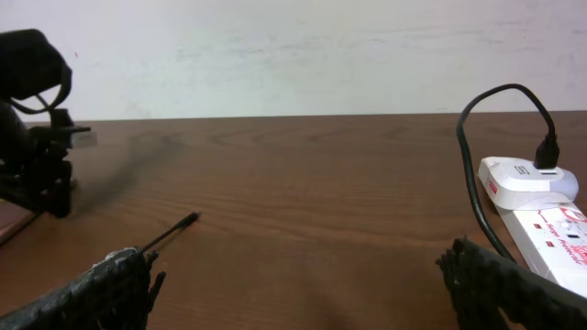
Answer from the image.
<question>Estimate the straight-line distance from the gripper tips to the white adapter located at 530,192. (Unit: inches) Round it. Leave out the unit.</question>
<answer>12</answer>
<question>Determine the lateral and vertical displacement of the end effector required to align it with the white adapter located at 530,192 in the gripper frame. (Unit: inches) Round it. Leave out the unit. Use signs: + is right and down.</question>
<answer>[9, 3]</answer>
